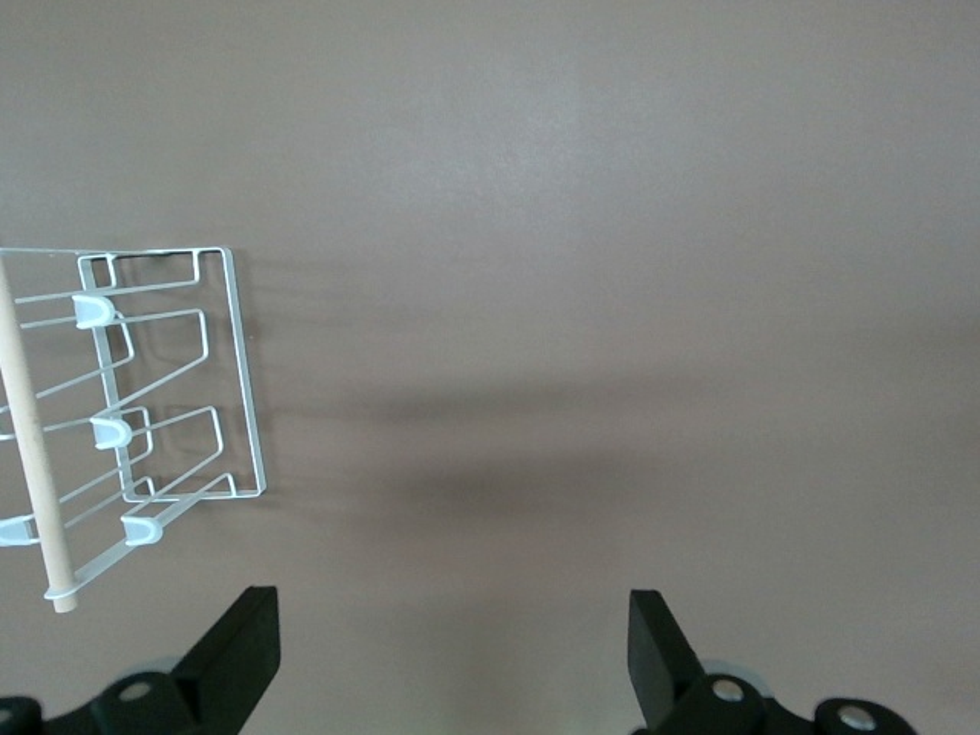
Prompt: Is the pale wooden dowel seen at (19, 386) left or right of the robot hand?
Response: For the pale wooden dowel seen at (19, 386), it's left.

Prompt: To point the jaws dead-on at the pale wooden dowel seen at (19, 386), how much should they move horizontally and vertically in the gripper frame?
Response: The in-plane displacement from the gripper axis to the pale wooden dowel seen at (19, 386) amounts to 28.8 cm to the left and 3.6 cm up.

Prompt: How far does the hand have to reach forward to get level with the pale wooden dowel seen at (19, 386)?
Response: The pale wooden dowel seen at (19, 386) is 20.7 cm ahead.

